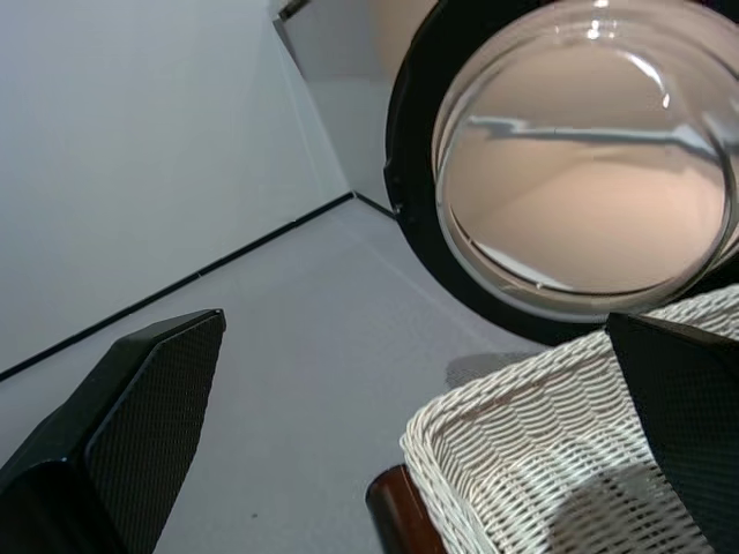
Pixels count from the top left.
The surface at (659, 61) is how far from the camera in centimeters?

32 cm.

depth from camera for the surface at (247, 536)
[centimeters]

73 cm.

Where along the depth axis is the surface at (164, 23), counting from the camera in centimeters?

141 cm.

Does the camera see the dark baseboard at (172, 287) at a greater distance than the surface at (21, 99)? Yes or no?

Yes.

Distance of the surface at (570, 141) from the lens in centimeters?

37 cm.

